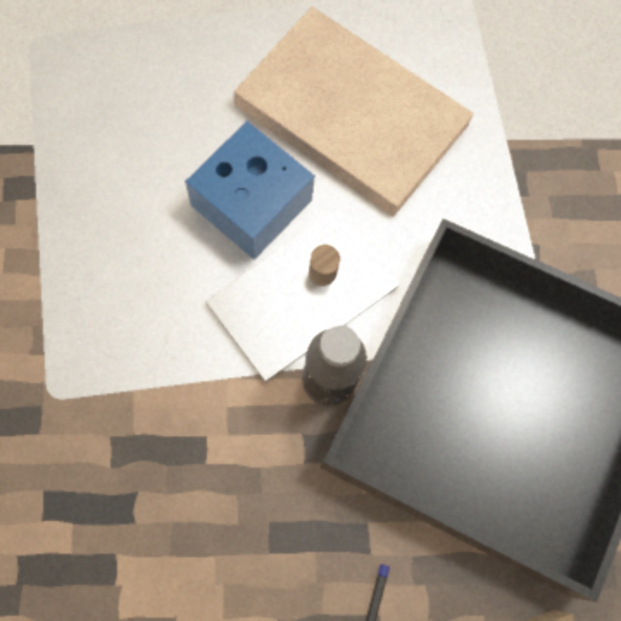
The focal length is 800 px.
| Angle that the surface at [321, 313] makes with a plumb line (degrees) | 90 |
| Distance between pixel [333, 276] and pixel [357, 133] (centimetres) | 15 |
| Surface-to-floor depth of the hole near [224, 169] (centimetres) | 3 |
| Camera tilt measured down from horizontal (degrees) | 73 |
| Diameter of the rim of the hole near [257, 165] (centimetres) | 2 |
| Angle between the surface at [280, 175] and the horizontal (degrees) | 2 |
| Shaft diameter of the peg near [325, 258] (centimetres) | 3 |
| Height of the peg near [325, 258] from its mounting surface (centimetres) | 4 |
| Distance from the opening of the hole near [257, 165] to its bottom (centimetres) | 2 |
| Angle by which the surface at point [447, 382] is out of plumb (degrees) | 90 |
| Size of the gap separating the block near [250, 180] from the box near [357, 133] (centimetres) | 3 |
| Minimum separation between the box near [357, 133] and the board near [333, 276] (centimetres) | 3 |
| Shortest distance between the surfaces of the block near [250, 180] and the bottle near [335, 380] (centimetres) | 11 |
